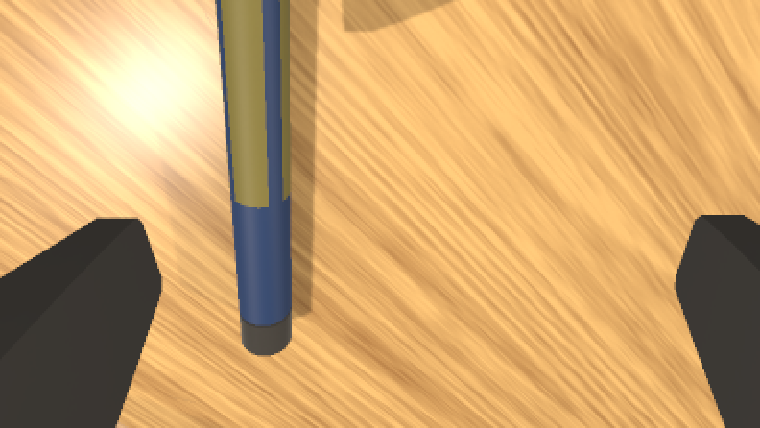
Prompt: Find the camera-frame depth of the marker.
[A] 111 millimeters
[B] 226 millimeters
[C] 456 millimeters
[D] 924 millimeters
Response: A

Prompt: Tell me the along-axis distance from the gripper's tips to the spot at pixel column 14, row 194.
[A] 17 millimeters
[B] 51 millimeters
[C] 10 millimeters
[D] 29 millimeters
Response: B

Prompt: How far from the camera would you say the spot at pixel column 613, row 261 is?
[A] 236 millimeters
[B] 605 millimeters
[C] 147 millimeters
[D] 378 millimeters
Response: C

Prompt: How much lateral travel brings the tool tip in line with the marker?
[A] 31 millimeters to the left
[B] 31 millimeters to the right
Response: A

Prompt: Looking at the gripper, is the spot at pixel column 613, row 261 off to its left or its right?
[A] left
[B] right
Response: B

